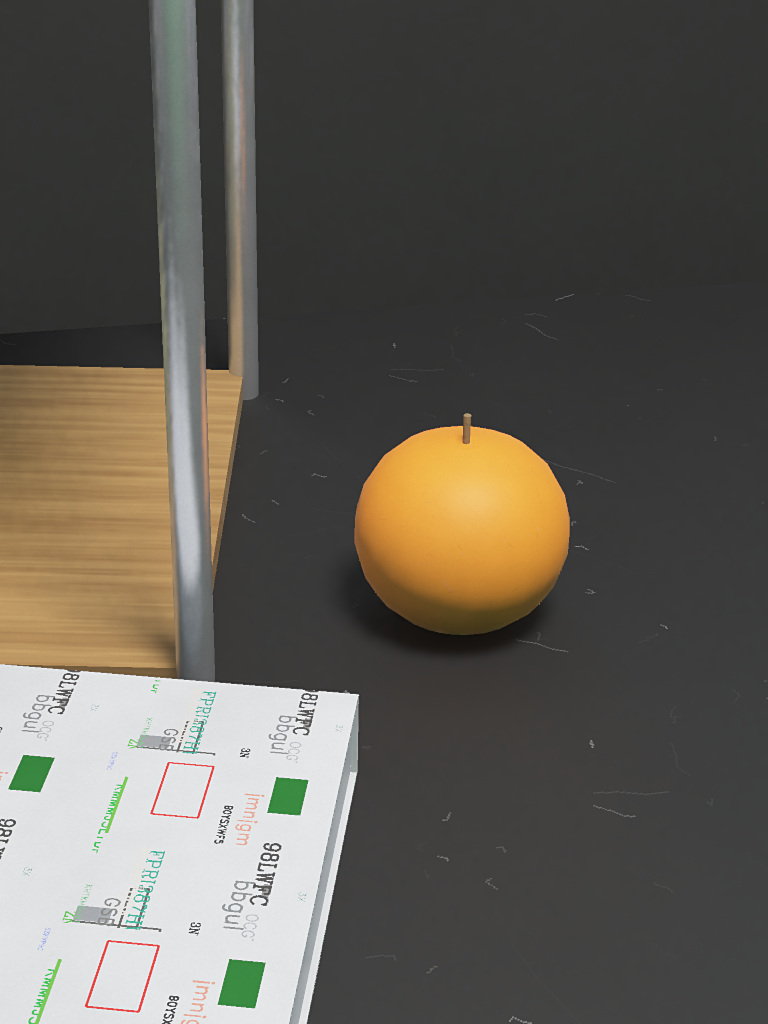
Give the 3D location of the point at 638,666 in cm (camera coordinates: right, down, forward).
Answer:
(8.6, 5.2, 64.3)

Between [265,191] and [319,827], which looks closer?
[319,827]

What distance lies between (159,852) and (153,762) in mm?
39

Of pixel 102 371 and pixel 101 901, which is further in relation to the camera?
pixel 102 371

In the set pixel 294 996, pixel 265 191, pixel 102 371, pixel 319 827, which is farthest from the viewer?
pixel 265 191

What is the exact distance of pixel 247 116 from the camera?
2.439ft

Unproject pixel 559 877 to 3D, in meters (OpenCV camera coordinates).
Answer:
(0.051, 0.105, 0.551)

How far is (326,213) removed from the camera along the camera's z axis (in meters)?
1.118

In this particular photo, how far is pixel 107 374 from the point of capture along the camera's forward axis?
0.799 m

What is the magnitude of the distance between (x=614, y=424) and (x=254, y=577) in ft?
0.616

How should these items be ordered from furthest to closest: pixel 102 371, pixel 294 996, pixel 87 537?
1. pixel 102 371
2. pixel 87 537
3. pixel 294 996

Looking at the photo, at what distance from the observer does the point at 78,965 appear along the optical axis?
0.475 meters

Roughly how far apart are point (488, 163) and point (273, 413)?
0.383 m

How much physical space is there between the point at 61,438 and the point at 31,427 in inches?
0.62

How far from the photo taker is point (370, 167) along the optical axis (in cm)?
111.0

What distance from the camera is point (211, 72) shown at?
3.483 feet

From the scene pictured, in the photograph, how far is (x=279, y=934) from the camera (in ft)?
1.593

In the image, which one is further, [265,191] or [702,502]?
[265,191]

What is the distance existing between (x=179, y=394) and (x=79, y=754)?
4.26 inches

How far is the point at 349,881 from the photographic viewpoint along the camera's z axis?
1.797 feet

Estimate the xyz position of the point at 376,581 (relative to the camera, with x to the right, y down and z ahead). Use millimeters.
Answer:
(-2, 23, 638)

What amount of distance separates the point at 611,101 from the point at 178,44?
651mm

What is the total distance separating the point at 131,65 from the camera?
105.0 centimetres
